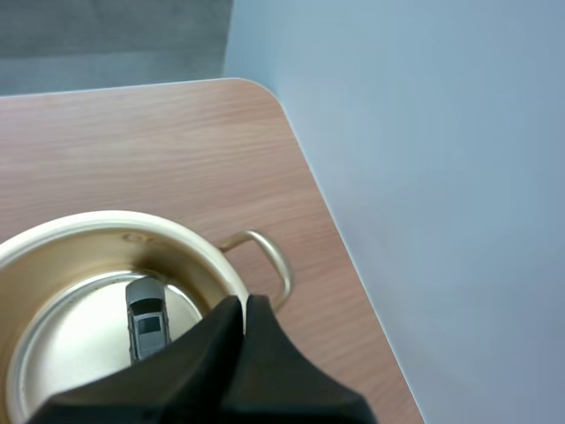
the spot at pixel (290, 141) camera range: 35.6 cm.
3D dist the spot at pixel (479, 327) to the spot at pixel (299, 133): 23.5 cm.
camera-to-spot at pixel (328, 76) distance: 28.0 cm.
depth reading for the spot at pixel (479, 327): 20.9 cm.
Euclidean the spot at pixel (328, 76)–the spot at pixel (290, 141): 9.0 cm.
